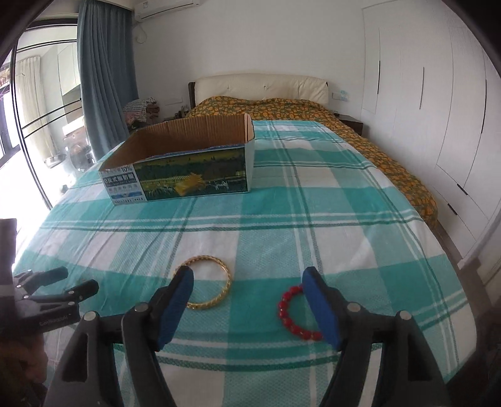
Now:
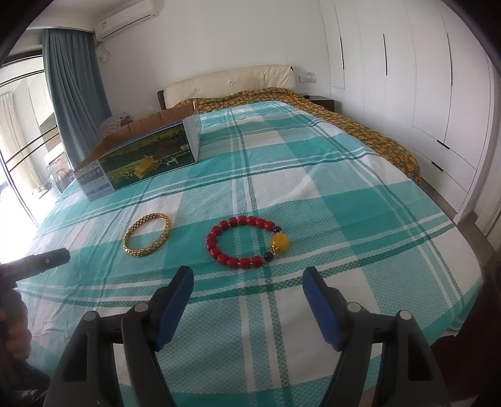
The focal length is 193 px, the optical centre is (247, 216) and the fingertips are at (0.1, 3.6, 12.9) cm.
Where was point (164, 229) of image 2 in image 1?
[223, 281]
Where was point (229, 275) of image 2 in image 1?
[300, 345]
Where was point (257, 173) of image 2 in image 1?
[319, 226]
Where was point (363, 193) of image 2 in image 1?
[409, 268]
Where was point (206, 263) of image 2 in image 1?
[278, 331]
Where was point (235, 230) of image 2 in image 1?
[305, 299]
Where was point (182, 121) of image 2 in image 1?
[244, 144]
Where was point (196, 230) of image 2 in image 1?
[262, 291]
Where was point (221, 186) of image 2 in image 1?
[284, 236]
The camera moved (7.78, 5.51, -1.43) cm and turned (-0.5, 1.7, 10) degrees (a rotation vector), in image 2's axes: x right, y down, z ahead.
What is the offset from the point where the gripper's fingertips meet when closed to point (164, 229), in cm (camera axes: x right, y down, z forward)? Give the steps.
Match in image 1: (223, 281)
Lens distortion: too large to triangulate
Estimated depth ≈ 21.2 cm
Right of the camera ≈ -9.8 cm
Down from the camera ≈ 1.5 cm
Offset = (right, down, depth) - fingertips = (-9.8, 1.5, 21.2) - (0.1, 3.6, 12.9) = (-9.9, -2.1, 8.3) cm
Between the fingers? no
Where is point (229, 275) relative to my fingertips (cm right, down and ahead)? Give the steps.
Match in image 1: (300, 345)
Lens distortion: too large to triangulate
Estimated depth ≈ 15.5 cm
Right of the camera ≈ -1.5 cm
Down from the camera ≈ 4.9 cm
Offset = (right, down, depth) - fingertips = (-1.5, 4.9, 15.5) - (0.1, 3.6, 12.9) = (-1.6, 1.3, 2.6) cm
Between the fingers? no
